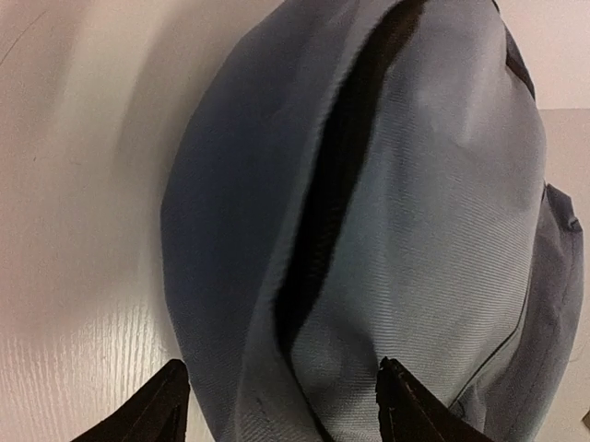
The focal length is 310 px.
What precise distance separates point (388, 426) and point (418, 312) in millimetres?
42

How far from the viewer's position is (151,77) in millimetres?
123

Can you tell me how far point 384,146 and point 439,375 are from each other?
9.6cm

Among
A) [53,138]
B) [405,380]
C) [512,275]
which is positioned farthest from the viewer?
[512,275]

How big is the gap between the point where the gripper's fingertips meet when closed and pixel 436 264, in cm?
6.5

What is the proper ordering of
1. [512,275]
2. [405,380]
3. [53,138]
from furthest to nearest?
[512,275], [53,138], [405,380]

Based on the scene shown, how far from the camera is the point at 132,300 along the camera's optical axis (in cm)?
12.5

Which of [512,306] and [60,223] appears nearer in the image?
[60,223]

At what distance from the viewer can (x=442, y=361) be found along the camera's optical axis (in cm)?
10.9

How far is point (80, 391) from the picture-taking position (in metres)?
0.108

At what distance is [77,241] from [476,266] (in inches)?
6.49

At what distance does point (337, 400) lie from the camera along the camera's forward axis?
0.092 m

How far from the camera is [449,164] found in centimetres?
10.8

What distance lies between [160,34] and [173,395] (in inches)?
5.77

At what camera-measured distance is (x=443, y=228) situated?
0.350ft

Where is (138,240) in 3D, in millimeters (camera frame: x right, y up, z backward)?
(-65, -11, -126)

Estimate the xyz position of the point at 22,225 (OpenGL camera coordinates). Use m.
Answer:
(-0.105, -0.004, -0.094)

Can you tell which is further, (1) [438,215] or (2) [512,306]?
(2) [512,306]

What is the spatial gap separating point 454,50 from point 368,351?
0.420 ft

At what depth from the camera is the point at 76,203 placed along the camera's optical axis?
0.356 feet

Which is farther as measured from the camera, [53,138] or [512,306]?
[512,306]

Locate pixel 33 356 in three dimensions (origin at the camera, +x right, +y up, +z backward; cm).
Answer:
(-11.0, -6.2, -9.6)

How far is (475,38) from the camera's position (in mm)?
118

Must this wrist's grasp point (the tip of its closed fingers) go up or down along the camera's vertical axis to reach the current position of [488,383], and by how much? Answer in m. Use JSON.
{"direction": "down", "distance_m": 0.044}

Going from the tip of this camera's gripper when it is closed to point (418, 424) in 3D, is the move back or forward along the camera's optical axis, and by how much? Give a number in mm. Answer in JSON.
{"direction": "back", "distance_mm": 32}

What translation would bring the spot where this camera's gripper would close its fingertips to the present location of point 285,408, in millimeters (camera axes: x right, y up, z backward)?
(-1, -8, 9)

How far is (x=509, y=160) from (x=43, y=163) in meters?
0.211
